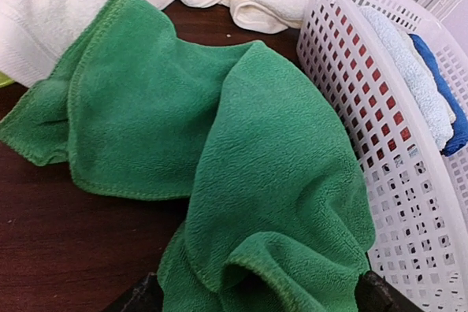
- Stitching this image onto the left end of a panorama, would the white basket near (431, 203) sit nearer the stitch line than the far edge?
= yes
- Which half of a mirrored copy of this photo contains the part of the white basket near (431, 203), left or right?
= left
